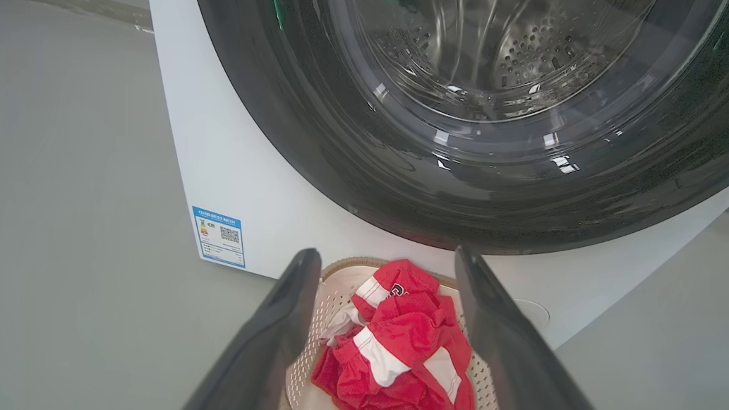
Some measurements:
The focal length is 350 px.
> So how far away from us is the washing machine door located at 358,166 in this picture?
Roughly 352 millimeters from the viewpoint.
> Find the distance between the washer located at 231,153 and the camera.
Depth: 429 millimeters.
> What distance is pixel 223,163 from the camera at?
443 millimeters or so.
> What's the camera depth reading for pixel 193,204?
Approximately 507 millimeters.
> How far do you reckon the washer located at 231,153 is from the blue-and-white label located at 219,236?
Just about 167 millimeters.
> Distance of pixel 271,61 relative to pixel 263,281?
It's about 397 millimeters.
